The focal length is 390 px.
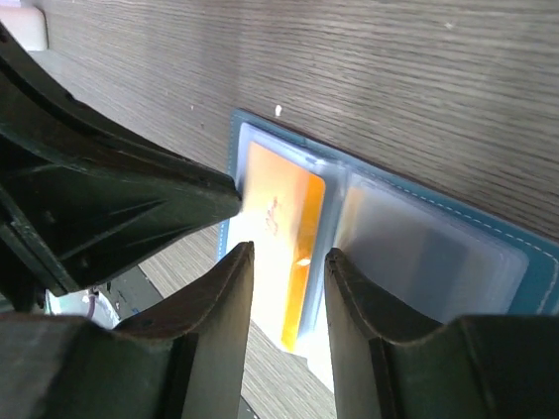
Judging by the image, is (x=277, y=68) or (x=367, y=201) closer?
(x=367, y=201)

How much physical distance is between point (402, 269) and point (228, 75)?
0.423 ft

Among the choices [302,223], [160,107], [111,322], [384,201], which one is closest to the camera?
[384,201]

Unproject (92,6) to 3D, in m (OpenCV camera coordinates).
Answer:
(-0.157, -0.171, 0.328)

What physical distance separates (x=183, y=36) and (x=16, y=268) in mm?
149

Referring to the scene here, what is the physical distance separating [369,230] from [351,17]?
7.6 centimetres

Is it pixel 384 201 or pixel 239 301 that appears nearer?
pixel 239 301

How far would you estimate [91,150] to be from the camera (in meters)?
0.137

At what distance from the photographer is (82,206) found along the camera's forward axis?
15.3cm

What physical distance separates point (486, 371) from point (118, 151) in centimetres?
14.5

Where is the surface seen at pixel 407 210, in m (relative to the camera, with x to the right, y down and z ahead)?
(0.043, 0.000, 0.127)

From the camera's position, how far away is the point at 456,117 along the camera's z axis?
112 mm

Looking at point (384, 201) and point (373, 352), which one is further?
point (384, 201)

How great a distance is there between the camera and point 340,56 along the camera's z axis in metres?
0.140

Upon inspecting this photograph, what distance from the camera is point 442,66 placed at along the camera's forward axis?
112mm

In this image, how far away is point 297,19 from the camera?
0.153 metres

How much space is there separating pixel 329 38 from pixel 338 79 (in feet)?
0.052

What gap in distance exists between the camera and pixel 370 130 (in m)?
0.136

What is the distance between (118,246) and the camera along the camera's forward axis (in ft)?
0.570

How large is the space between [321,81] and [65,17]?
0.368 meters

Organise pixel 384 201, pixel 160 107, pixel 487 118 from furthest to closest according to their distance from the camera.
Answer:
pixel 160 107 > pixel 384 201 > pixel 487 118

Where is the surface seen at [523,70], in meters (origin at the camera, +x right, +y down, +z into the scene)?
(0.063, -0.036, 0.096)

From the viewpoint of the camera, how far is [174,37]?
9.14 inches
